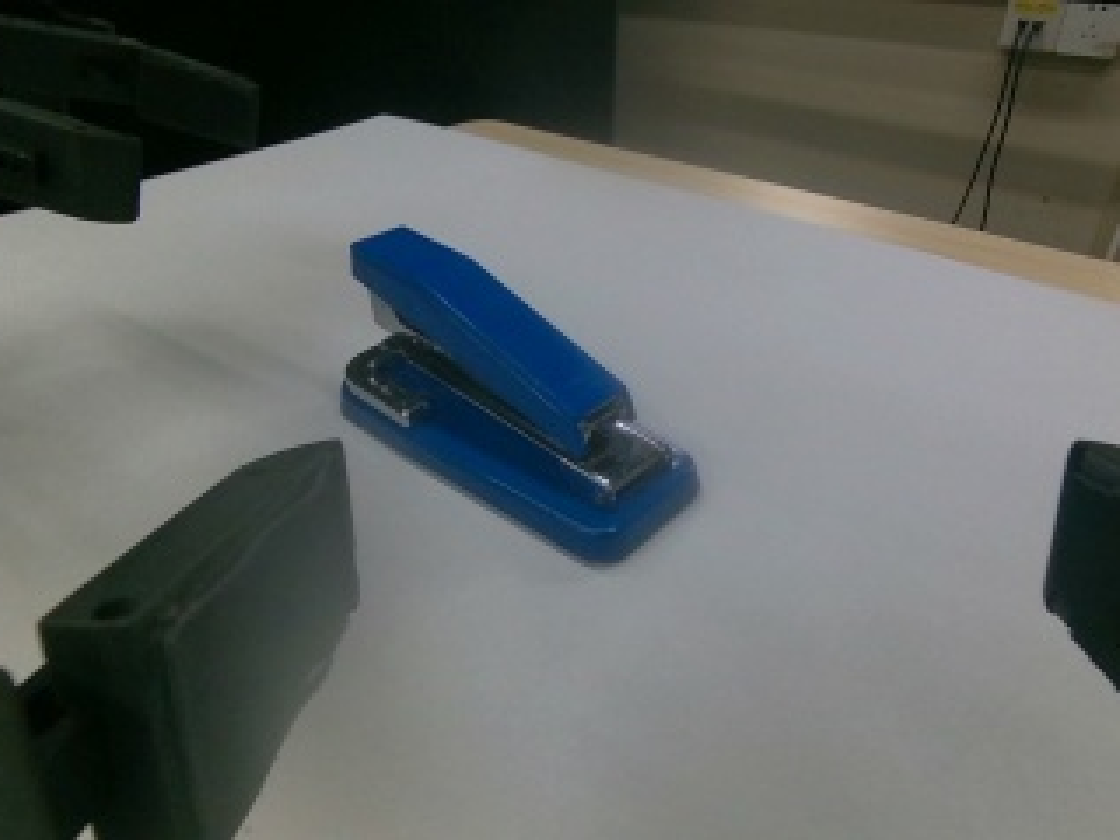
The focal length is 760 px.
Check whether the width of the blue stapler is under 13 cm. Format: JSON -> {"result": true}
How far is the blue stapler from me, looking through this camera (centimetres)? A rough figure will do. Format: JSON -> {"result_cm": 24}
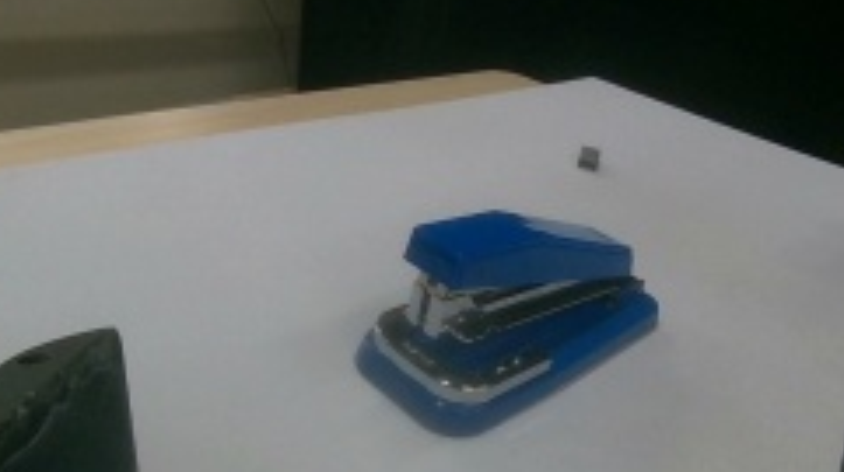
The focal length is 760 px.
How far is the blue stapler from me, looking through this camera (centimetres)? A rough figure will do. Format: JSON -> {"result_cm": 28}
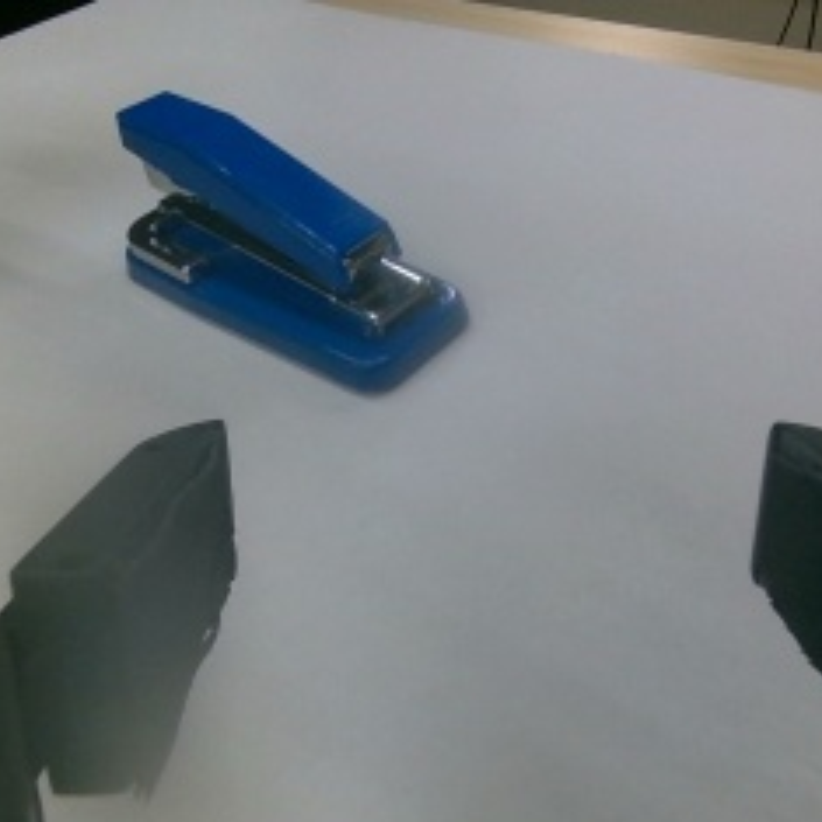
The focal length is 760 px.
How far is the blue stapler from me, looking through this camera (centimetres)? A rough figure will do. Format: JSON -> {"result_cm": 25}
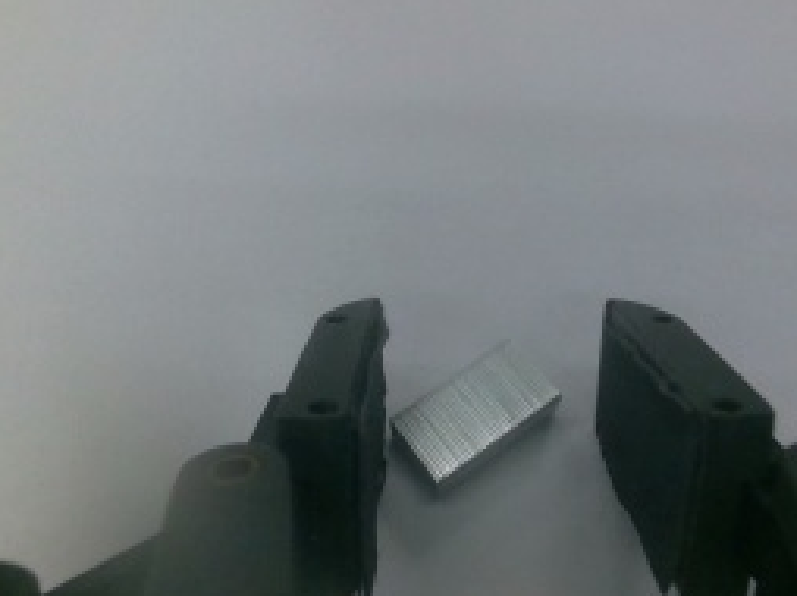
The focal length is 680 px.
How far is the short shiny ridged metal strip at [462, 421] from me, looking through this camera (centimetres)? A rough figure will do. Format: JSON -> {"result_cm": 10}
